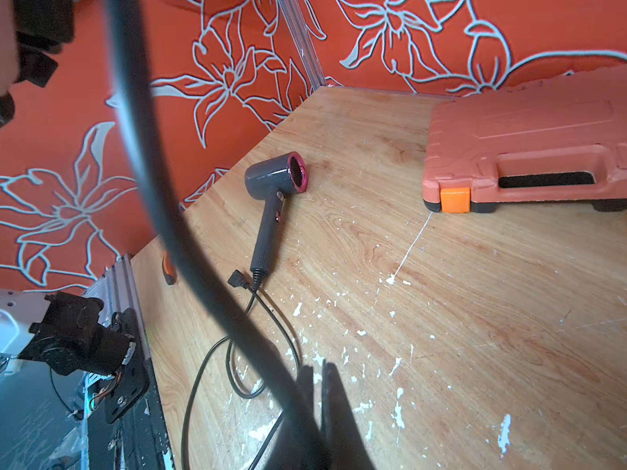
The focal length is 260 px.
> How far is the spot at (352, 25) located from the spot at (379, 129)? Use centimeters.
26.4 cm
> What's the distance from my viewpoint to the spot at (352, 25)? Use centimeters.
61.4 cm or so.
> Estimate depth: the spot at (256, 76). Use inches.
About 29.0 in.
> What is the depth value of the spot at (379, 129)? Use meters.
About 0.557 m.
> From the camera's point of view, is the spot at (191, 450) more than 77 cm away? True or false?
False
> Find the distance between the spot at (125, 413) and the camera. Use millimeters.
The spot at (125, 413) sits about 417 mm away.
